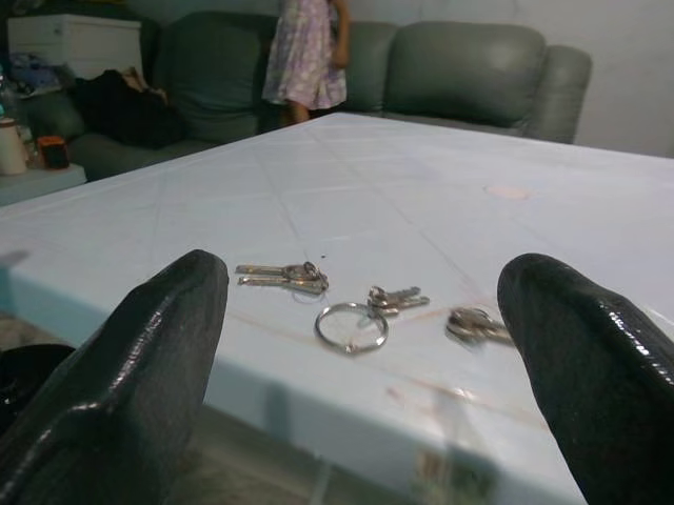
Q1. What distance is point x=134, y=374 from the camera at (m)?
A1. 0.060 m.

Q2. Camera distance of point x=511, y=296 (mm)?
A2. 99 mm.

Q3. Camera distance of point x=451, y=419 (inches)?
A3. 7.7 in.

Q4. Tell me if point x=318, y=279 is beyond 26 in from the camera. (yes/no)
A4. No.

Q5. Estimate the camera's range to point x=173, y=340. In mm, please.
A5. 69 mm.

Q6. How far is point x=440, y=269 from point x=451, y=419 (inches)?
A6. 5.5 in.

